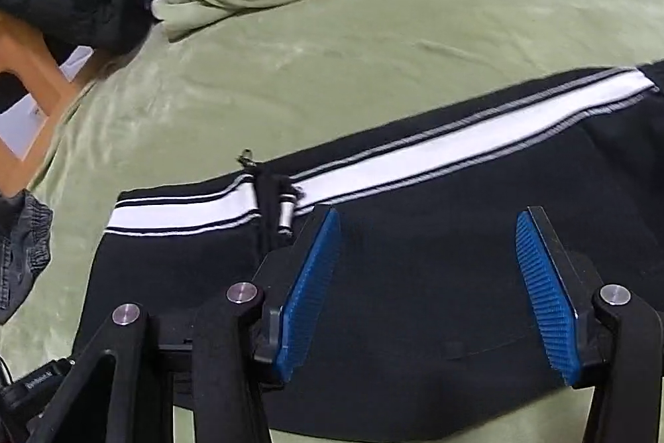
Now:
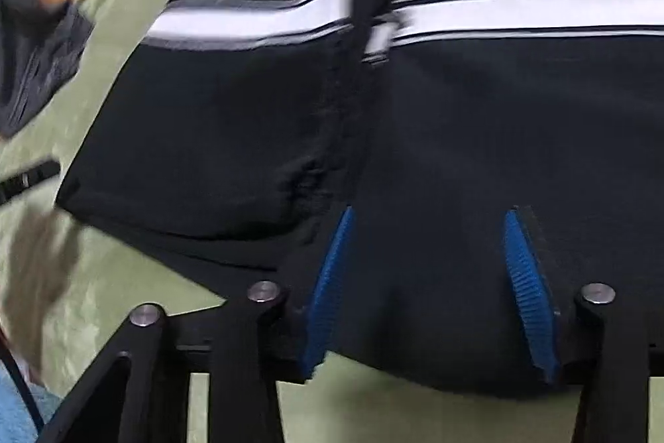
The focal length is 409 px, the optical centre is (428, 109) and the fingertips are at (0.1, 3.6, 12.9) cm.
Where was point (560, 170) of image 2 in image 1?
[426, 286]
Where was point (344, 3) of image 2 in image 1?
[252, 196]
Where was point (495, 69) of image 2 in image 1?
[369, 221]
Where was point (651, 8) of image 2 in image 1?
[481, 138]
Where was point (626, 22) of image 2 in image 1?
[462, 156]
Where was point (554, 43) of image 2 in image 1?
[409, 189]
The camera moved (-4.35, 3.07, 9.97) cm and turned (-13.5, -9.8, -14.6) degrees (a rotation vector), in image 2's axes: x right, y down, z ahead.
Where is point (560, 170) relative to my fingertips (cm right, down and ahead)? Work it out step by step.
Match in image 1: (426, 286)
Lens distortion: too large to triangulate
Depth by eye ≈ 19.4 cm
Right of the camera ≈ 6.6 cm
Down from the camera ≈ 3.0 cm
Offset = (right, down, depth) - fingertips = (6.6, 3.0, 19.4) - (0.1, 3.6, 12.9) = (6.5, -0.6, 6.5) cm
Between the fingers? no
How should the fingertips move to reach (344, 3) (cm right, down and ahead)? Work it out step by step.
Match in image 1: (252, 196)
Lens distortion: too large to triangulate
Depth by eye ≈ 27.1 cm
Right of the camera ≈ -5.8 cm
Down from the camera ≈ -7.3 cm
Offset = (right, down, depth) - fingertips = (-5.8, -7.3, 27.1) - (0.1, 3.6, 12.9) = (-5.9, -10.9, 14.2) cm
Between the fingers? no
